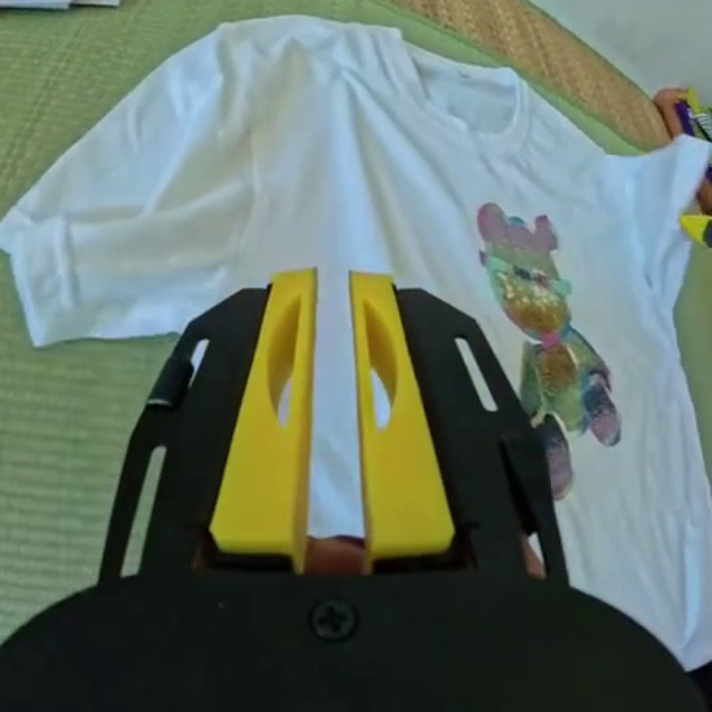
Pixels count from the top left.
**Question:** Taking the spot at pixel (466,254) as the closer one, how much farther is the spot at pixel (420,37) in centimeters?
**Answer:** 6.8 cm.

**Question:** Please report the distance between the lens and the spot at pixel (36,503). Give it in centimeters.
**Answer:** 17.9 cm.

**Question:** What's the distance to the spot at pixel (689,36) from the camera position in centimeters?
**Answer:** 62.1 cm.

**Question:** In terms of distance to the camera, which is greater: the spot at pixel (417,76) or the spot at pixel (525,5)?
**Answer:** The spot at pixel (525,5).

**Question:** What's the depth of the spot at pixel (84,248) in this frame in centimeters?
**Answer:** 20.9 cm.

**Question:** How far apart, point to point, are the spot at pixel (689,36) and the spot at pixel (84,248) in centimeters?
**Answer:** 115.9 cm.

